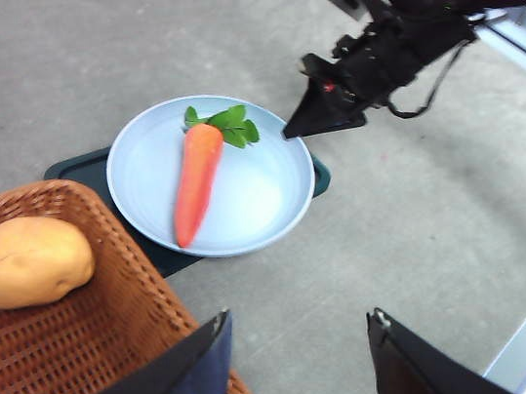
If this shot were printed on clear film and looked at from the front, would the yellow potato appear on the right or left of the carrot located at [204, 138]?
Left

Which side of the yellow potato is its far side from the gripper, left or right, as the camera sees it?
Left

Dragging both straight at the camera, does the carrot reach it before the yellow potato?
No

